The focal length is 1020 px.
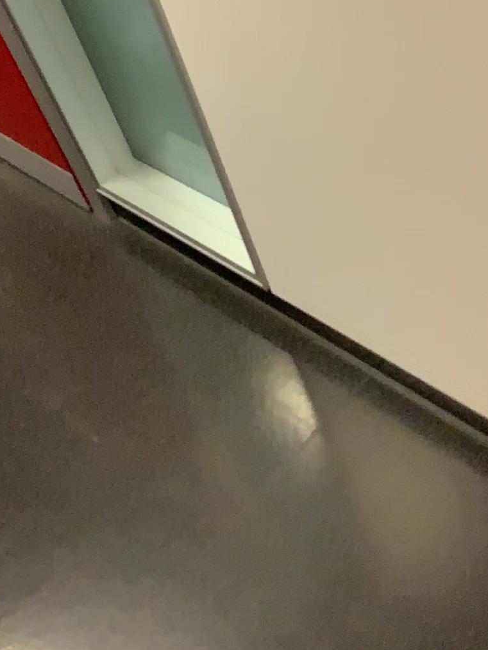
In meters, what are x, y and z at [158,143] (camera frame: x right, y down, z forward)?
(-0.14, -0.30, 1.71)

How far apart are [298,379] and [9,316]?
58 centimetres

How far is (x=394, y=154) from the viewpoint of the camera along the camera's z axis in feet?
3.48

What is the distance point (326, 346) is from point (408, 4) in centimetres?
79

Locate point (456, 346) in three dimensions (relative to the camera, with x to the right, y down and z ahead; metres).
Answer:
(0.26, 0.03, 1.26)

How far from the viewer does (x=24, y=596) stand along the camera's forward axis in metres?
1.47

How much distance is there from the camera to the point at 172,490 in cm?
152

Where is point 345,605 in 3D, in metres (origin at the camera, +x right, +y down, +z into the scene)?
(0.13, 0.35, 1.33)

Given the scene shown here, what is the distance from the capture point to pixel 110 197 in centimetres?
194

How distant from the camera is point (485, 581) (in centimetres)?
130

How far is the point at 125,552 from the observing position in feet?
4.82

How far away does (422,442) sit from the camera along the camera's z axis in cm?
144

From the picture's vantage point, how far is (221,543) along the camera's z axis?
1.44 m

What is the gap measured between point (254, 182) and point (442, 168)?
0.40m

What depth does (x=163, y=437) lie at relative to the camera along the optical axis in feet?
5.19
